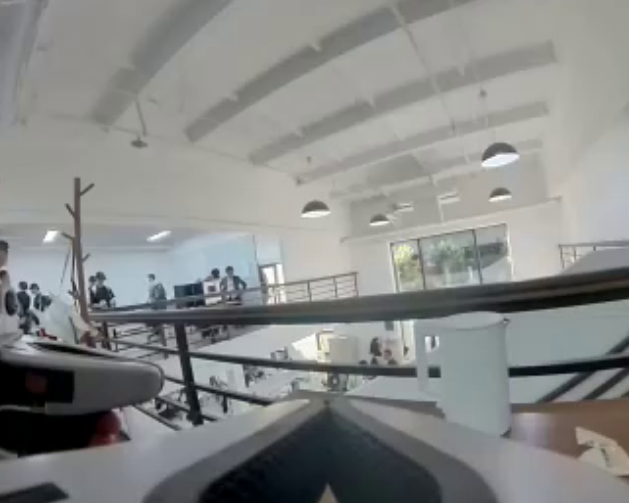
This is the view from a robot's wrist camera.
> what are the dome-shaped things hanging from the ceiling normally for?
lighting the room
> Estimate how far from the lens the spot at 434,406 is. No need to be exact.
Somewhere near 0.7 meters.
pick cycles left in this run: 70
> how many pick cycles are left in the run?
70 pick cycles
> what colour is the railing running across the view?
The railing is black or very dark.
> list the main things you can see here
A white pitcher-like container with a handle, a railing, hanging lamps, a large window, a coat-rack-like post and several people in the background.
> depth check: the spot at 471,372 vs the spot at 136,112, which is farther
The spot at 136,112 is deeper.
